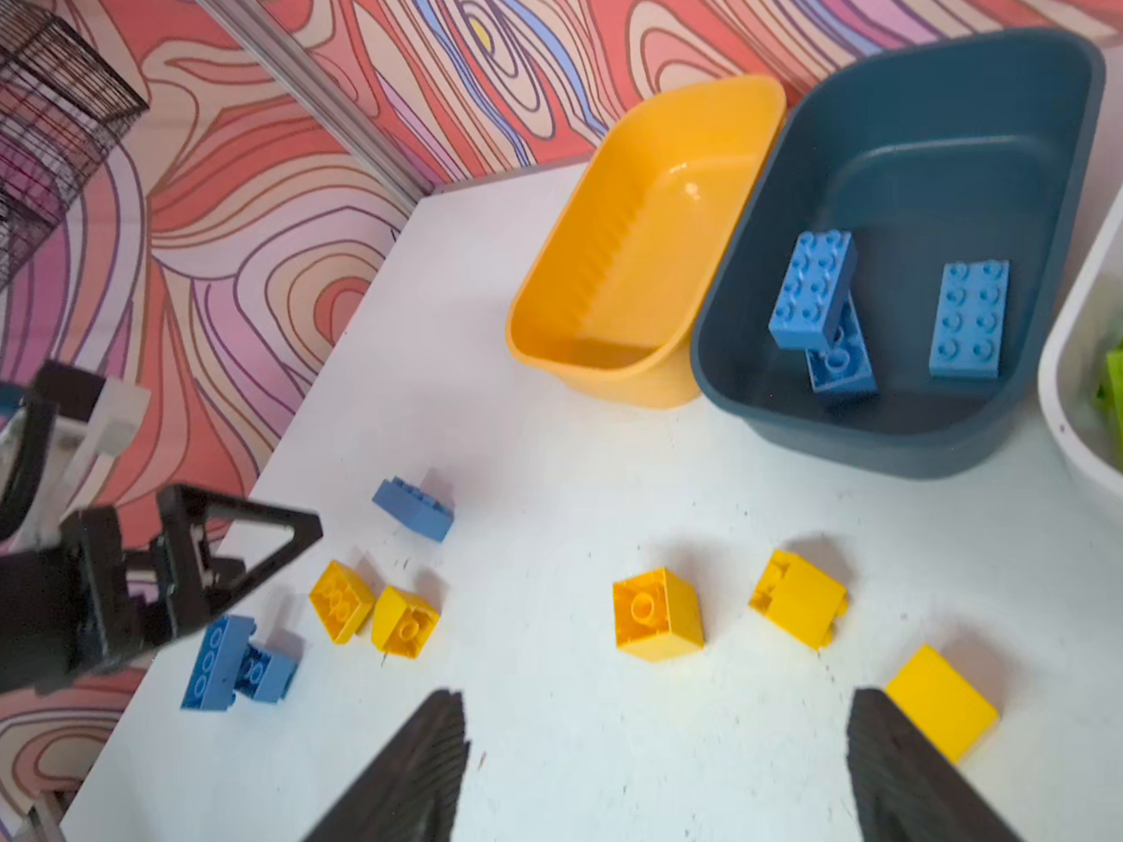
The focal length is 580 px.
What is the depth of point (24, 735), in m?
0.55
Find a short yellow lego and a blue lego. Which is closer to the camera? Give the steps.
Short yellow lego: pixel (941, 703), depth ≈ 22.1 cm
Blue lego: pixel (419, 513), depth ≈ 42.8 cm
Compare the depths: 22.1 < 42.8
Closer to the camera: short yellow lego
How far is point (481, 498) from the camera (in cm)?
44.8
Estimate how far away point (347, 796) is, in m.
0.07
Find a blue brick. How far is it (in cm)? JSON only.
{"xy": [969, 320], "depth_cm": 30.7}
